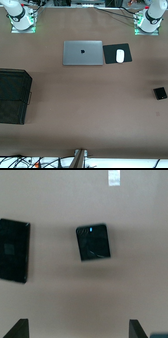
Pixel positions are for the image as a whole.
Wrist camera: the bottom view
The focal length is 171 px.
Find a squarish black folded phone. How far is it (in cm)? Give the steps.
Position in the image: (94, 241)
Opposite edges: (90, 225), (95, 259)
Size in the image = √((95 - 90)² + (259 - 225)²) = 34 px
True size ≈ 8.1 cm
Depth = focal length · true size / size in the image = 171 · 8.1 / 34 = 40.7 cm
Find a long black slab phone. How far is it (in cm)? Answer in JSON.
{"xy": [14, 250], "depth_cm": 41.0}
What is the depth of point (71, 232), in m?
0.401
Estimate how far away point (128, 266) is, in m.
0.418
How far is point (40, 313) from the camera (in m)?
0.478
